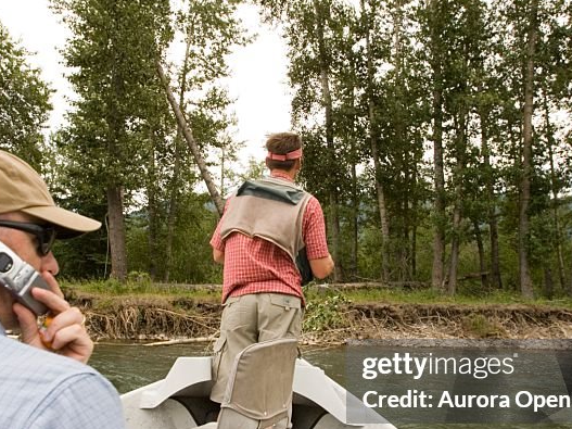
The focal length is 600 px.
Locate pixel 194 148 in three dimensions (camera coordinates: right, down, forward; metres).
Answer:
(-2.44, -1.74, 15.95)

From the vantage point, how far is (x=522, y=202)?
16907 millimetres

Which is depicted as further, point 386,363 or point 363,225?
point 363,225

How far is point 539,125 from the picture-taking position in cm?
1995

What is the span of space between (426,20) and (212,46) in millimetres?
9001

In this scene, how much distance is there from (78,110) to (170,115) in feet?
12.4

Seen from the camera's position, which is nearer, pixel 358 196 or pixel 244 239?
pixel 244 239

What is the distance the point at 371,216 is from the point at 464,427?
16.1 m

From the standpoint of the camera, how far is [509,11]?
1694 cm

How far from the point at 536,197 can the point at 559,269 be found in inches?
375

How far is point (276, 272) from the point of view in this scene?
2.82 metres

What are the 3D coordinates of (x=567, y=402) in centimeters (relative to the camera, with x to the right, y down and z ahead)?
(394, 266, 864)

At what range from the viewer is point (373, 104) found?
19427 millimetres

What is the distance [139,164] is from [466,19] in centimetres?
967

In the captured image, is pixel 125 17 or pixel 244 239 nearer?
pixel 244 239

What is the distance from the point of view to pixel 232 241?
2863 millimetres

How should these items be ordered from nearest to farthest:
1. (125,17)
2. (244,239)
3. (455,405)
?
1. (244,239)
2. (455,405)
3. (125,17)

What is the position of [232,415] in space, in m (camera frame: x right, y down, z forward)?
(-0.20, 0.77, 2.24)

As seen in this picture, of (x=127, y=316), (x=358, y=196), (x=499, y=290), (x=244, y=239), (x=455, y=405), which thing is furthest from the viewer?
(x=358, y=196)

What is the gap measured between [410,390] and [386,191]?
11.8 meters

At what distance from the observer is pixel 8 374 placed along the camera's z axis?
0.73m

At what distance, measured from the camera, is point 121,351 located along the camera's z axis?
10.9 m

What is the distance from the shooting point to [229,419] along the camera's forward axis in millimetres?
2241
